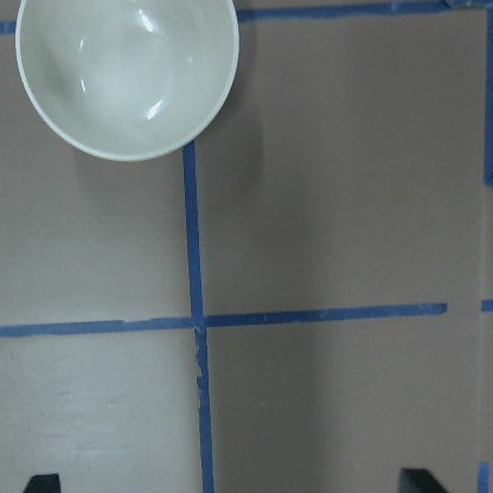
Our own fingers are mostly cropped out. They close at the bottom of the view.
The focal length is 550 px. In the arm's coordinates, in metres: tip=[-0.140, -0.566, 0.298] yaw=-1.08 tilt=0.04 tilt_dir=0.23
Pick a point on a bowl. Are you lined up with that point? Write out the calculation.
Bowl: at (128, 77)
Spot straight below the gripper: (197, 326)
Offset right in the picture ~ -0.051 m
Offset up in the picture ~ 0.203 m
Picture right, in the arm's axes = (cos(yaw), sin(yaw)) = (cos(-1.08), sin(-1.08)) = (0.471, -0.882)
Picture up, in the arm's axes = (-sin(yaw), cos(yaw)) = (0.882, 0.471)
Move = offset right * picture right + offset up * picture up = -0.051 * (0.471, -0.882) + 0.203 * (0.882, 0.471) = (0.155, 0.141) m
New position = tip + move = (-0.140, -0.566) + (0.155, 0.141) = (0.015, -0.425) m
Length of the move = sqrt(0.155**2 + 0.141**2) = 0.210 m
Lined up (within 0.02 m)? 0.210 >= 0.02, so no
